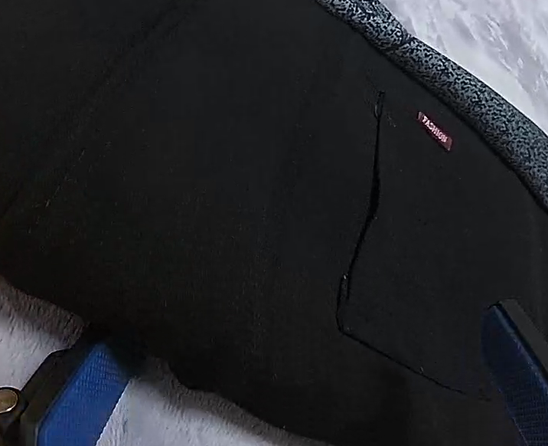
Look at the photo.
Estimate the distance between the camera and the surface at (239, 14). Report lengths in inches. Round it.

~5 inches.

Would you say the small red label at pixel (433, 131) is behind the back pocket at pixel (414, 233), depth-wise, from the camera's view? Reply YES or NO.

YES.

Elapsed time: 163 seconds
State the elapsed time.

The elapsed time is 163 seconds.

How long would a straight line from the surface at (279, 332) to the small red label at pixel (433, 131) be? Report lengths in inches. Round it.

~5 inches.

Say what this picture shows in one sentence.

A black garment with a pocket-like seam, a small dark red tag and a speckled grey band lies on a pale, fluffy-looking surface, with blue and black gripper fingers at the lower edges.

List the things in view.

A black garment with a speckled grey band and a small dark red tag, a pale soft-looking surface, and two blue and black gripper fingers.

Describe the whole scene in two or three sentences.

A black piece of clothing fills most of the view, with a stitched pocket outline and a small dark red tag on its right side. A speckled grey band runs along its upper right edge, and a pale, soft-looking surface shows around it. Two blue and black gripper fingers reach in from the lower left and lower right.

